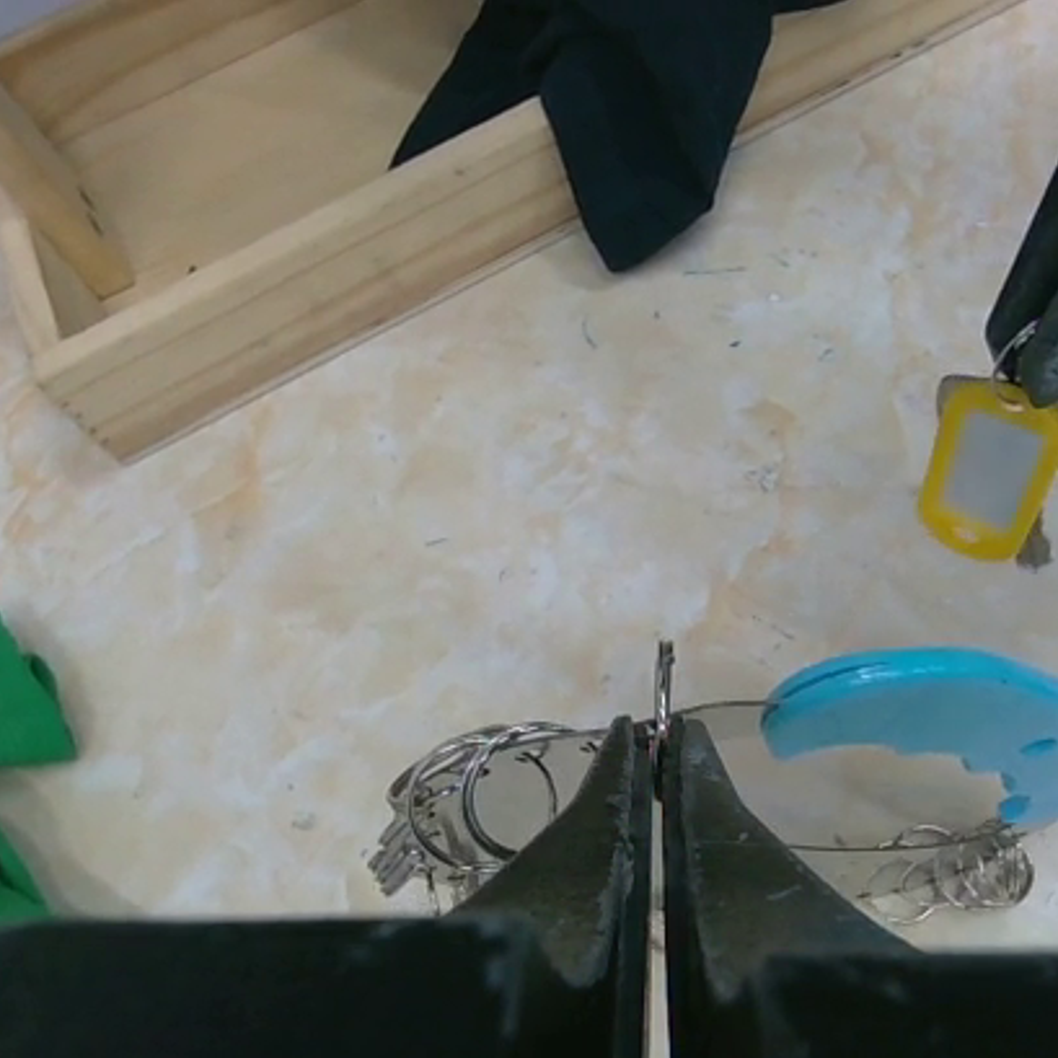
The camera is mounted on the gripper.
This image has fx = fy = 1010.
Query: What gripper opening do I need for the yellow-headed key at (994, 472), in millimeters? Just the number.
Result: 20
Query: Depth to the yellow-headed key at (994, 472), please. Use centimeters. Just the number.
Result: 16.8
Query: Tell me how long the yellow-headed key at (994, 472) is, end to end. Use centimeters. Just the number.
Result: 3.1
